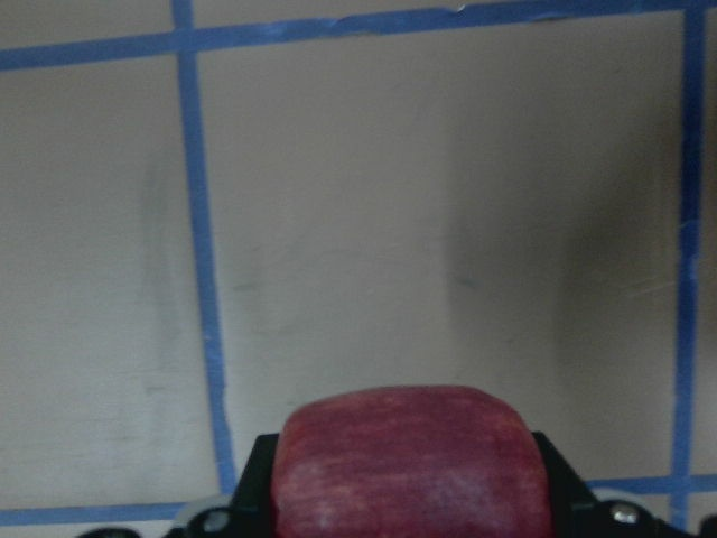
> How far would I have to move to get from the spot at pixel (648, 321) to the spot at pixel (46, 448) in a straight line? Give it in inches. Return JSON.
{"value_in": 12.8}
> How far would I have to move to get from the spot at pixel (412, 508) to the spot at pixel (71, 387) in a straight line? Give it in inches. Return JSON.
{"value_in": 8.9}
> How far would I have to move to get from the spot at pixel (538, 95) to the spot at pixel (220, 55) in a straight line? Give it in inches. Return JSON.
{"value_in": 6.0}
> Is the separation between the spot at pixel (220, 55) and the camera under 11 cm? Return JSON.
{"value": false}
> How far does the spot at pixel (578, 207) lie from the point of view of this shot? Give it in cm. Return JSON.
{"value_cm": 25.2}
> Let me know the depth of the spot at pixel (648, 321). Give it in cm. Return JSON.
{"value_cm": 25.9}
